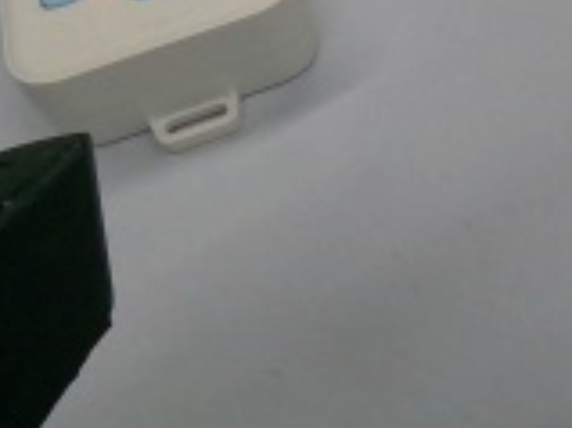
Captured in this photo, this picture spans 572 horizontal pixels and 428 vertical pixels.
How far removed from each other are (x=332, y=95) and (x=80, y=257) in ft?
0.39

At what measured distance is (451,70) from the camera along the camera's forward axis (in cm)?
19.1

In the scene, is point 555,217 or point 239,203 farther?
point 239,203

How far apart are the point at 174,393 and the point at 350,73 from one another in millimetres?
87

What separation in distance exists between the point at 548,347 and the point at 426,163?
51mm

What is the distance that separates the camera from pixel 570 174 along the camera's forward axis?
0.17 meters

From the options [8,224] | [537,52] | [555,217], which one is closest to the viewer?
[8,224]

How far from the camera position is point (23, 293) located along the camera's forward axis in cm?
8.1

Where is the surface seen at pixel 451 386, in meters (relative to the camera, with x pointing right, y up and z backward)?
(0.033, -0.035, -0.156)

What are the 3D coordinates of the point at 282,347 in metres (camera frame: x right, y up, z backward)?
(0.000, -0.028, -0.170)

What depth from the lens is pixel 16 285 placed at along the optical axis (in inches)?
3.15

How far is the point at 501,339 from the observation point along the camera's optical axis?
15.8 cm

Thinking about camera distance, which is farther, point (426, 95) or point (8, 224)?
point (426, 95)

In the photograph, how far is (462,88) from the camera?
0.617ft

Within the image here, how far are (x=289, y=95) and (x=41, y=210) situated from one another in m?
0.12

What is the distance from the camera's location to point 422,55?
196 millimetres

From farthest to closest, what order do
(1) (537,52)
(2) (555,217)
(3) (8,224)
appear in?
1. (1) (537,52)
2. (2) (555,217)
3. (3) (8,224)

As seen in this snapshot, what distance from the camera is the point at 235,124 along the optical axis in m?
0.20

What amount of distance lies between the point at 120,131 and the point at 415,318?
88mm

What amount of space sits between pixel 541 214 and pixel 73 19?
117 mm

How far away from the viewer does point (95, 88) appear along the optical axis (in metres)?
0.19

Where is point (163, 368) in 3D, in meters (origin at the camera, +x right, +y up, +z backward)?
(-0.025, -0.032, -0.176)
